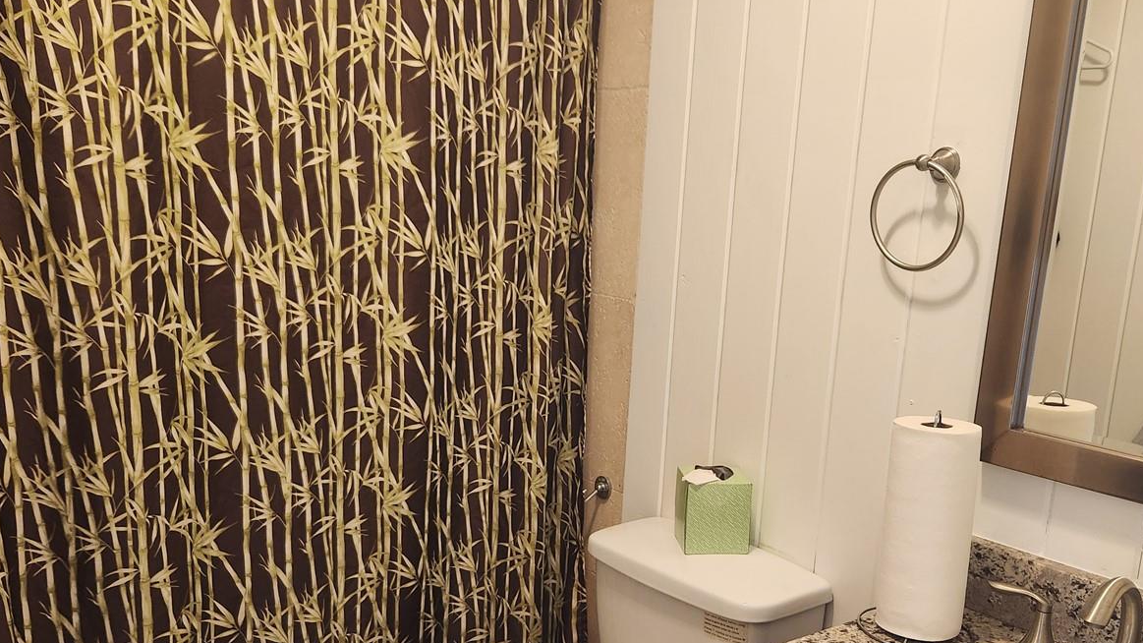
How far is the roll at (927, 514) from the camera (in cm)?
139.5
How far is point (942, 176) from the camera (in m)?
1.462
